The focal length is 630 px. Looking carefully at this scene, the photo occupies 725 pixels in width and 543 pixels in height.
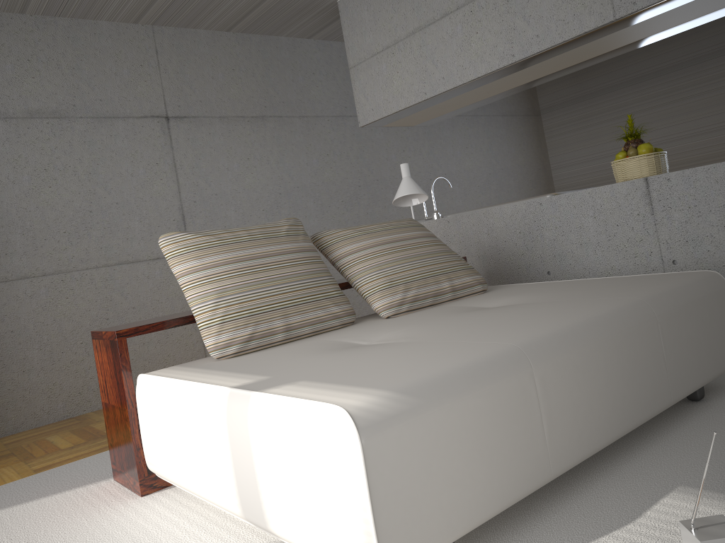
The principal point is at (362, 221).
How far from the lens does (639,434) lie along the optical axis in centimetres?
241

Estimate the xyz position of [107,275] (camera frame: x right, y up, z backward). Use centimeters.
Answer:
(-204, -43, -501)

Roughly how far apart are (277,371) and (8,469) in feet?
7.74

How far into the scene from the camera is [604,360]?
2.12 meters

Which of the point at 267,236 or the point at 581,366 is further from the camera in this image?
the point at 267,236

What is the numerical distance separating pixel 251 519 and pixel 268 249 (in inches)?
53.3

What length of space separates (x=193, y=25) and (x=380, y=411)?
4.98m

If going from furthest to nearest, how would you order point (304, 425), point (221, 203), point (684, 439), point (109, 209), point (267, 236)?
point (221, 203) > point (109, 209) > point (267, 236) > point (684, 439) > point (304, 425)

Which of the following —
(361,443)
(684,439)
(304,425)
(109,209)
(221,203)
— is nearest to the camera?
(361,443)

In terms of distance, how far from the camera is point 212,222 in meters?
5.62

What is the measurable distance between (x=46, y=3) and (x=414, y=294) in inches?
147

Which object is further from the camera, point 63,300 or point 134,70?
point 134,70

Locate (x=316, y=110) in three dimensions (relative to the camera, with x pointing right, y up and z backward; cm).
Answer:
(-48, 115, -650)

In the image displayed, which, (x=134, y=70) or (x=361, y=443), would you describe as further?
(x=134, y=70)

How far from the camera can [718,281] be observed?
276 cm

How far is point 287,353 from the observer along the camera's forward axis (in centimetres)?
252

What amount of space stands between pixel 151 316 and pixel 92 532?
9.60 feet

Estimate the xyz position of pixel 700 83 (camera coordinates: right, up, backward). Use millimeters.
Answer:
(3899, 1599, -7219)

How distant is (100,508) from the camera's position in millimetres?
2616

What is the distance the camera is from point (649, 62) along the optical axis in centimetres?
765

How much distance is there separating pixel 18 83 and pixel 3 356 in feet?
6.75

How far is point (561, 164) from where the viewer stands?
28.7ft

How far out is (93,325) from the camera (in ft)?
16.0
